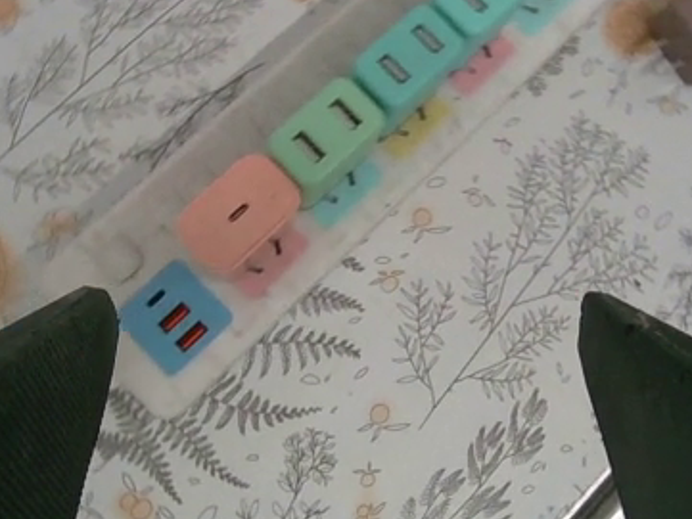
- What is the forward (approach-axis) distance from the jaw tips to the pink plug seen at (242, 209)? [cm] A rough figure will do. Spell it out.
- Nine centimetres
- Is the pink plug seen at (242, 209) positioned to the left or right of the gripper in this frame?
- Left
